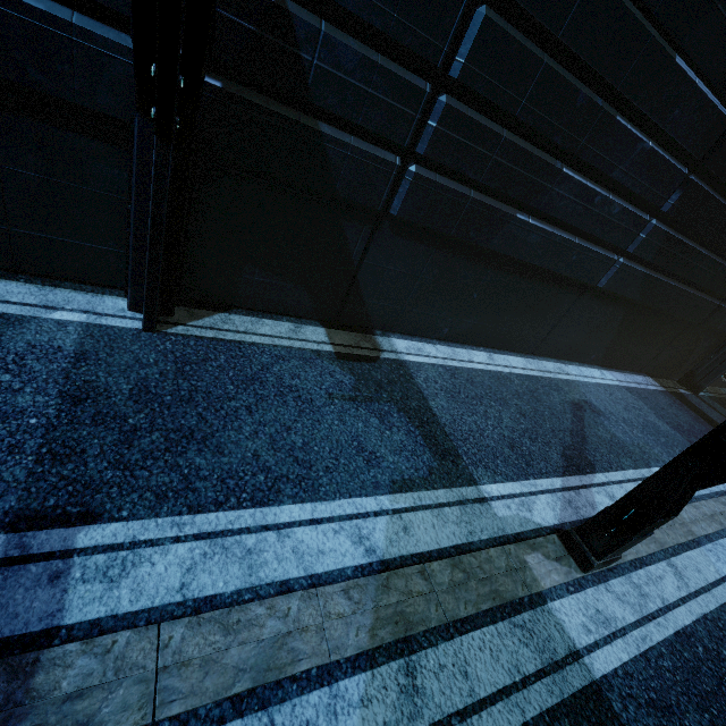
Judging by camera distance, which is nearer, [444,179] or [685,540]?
[444,179]

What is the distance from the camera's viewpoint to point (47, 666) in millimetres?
2330

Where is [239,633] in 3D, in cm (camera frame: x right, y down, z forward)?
(-96, 212, 284)

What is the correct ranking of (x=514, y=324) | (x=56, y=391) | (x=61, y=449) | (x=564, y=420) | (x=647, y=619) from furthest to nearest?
(x=514, y=324) → (x=564, y=420) → (x=647, y=619) → (x=56, y=391) → (x=61, y=449)

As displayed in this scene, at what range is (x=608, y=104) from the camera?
5.82 meters

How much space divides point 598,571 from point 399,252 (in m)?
5.64

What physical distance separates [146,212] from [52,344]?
191cm

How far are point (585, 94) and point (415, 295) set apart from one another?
13.1 feet

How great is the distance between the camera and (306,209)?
217 inches

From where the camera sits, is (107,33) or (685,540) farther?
(685,540)

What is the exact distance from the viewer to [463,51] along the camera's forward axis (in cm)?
467

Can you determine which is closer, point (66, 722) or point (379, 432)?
point (66, 722)

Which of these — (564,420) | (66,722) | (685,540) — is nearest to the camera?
(66,722)

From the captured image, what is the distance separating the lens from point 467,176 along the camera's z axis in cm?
578

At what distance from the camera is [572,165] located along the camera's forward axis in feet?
21.3

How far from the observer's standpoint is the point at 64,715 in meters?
2.21

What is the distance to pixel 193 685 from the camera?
2.52m

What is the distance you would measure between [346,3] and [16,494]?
5.78m

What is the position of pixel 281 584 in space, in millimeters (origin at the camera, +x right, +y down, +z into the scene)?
(-731, 1999, 3271)

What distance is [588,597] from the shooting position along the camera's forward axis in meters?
4.50

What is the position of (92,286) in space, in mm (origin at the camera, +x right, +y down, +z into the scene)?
(-3936, -1114, 5281)

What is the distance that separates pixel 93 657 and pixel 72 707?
0.81 feet

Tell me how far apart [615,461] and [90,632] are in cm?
853
